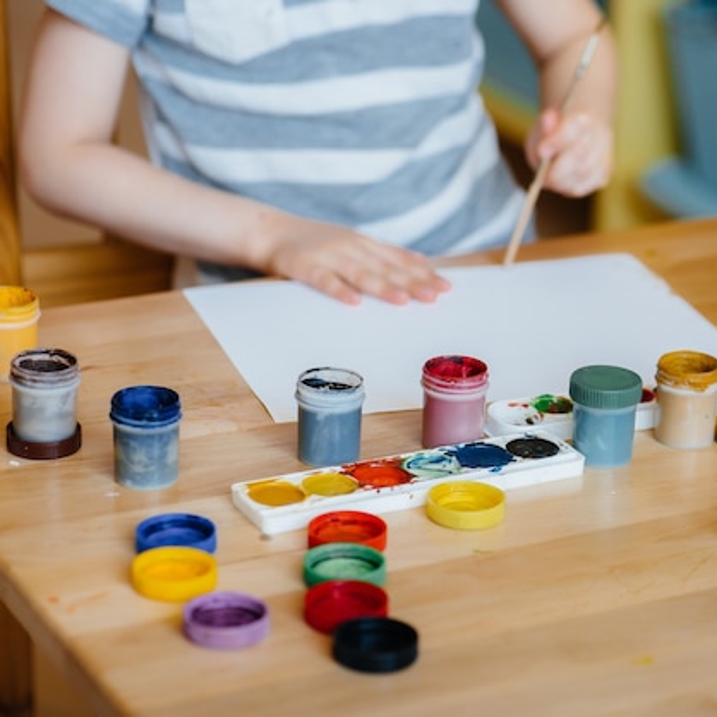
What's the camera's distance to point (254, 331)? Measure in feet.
4.8
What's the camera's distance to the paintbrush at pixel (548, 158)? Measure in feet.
5.4
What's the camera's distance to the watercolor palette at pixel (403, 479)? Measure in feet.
4.2
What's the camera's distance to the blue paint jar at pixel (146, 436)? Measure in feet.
4.1
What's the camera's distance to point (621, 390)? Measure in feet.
4.3
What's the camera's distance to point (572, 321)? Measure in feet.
4.9
